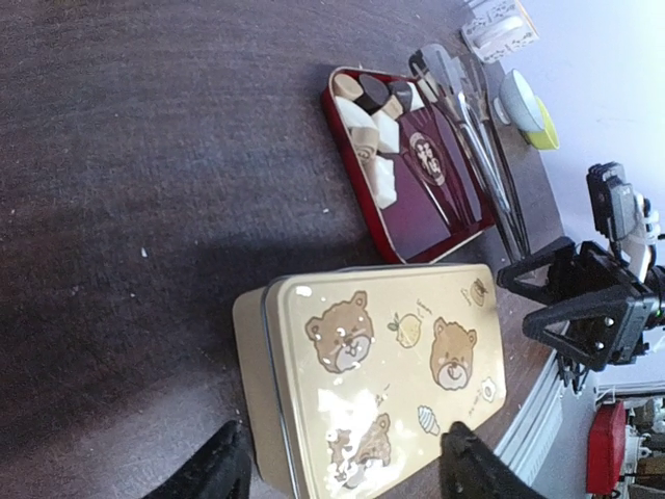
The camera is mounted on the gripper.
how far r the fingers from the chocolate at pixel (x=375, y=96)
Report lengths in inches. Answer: 9.8
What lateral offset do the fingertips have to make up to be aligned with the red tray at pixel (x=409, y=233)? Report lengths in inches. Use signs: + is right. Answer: 2.1
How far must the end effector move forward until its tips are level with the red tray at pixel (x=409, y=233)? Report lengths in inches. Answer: 8.0
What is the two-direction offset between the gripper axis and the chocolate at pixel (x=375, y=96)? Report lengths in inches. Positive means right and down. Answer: (0.9, -3.9)
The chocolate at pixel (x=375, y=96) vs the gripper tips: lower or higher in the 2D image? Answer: higher
